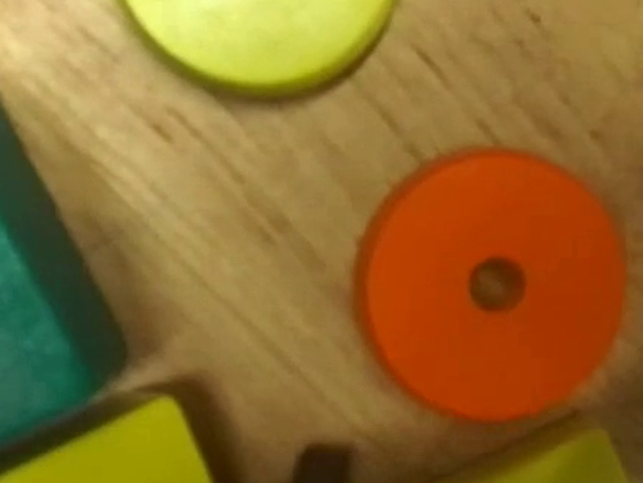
In this image, the depth of the orange disc located at x=495, y=348 is roughly 145 mm.
Measured in 3D, the distance from the spot at x=636, y=477 to the orange disc located at x=495, y=348 is 35 mm.
The 3D distance between the spot at x=248, y=91 and the spot at x=135, y=165 comes to 19 mm.
The depth of the spot at x=636, y=477 is 159 mm.
